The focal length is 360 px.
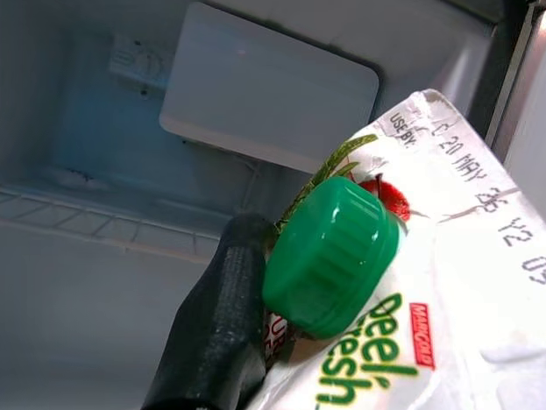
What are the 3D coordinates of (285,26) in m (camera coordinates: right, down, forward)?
(0.010, -0.148, 0.291)

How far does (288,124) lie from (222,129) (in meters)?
0.058

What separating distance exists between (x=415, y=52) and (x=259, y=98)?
0.129 metres

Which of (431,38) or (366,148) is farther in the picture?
(431,38)

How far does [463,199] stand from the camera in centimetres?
6.4

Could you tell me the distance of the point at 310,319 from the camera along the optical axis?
62mm

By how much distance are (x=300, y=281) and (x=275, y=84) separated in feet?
0.871

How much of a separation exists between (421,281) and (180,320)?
0.043 meters

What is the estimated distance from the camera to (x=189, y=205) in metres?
0.517

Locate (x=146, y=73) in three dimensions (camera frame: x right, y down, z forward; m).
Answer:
(-0.163, -0.170, 0.454)

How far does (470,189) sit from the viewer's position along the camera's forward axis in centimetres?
6.4

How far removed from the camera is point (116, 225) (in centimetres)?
34.7

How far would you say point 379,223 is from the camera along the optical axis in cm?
6.2

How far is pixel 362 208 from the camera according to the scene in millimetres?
62

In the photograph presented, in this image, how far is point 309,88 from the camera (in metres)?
0.306

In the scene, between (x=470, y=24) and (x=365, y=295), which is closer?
(x=365, y=295)

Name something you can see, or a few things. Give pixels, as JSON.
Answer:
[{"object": "green-capped juice carton", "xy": [414, 346]}]
